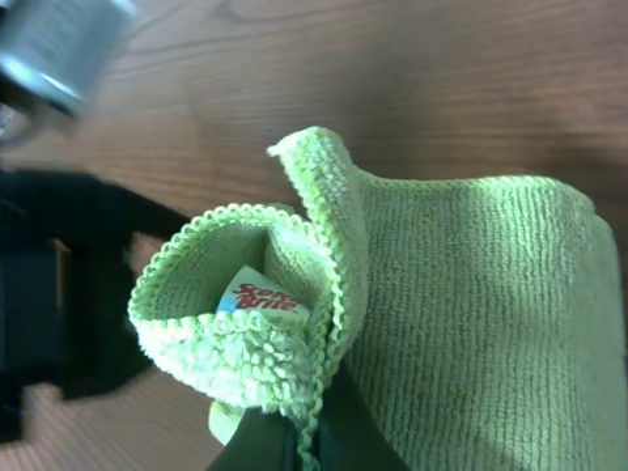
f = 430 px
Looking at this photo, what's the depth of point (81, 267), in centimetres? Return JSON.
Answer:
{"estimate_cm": 11.8}
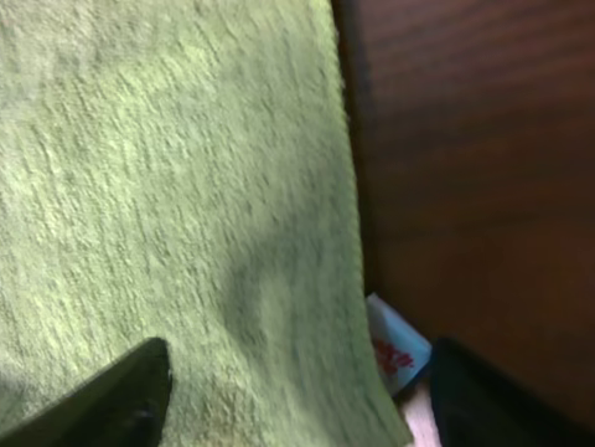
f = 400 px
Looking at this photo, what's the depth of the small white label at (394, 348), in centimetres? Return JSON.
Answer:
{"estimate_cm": 9.6}
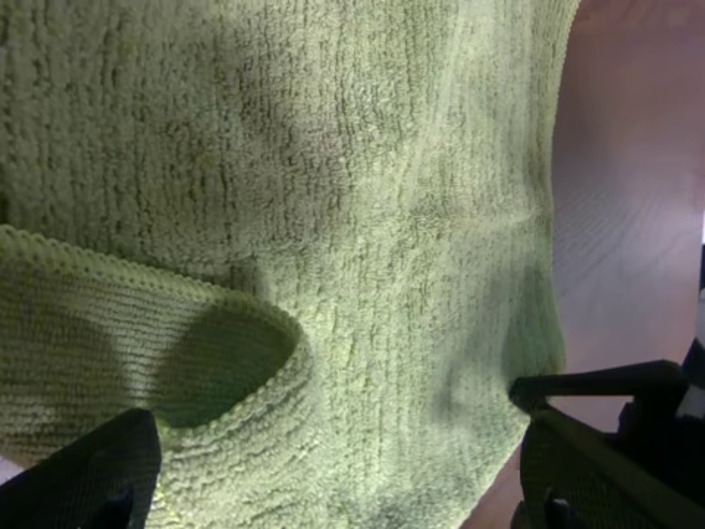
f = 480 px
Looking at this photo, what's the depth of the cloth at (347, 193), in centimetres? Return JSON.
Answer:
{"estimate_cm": 15.9}
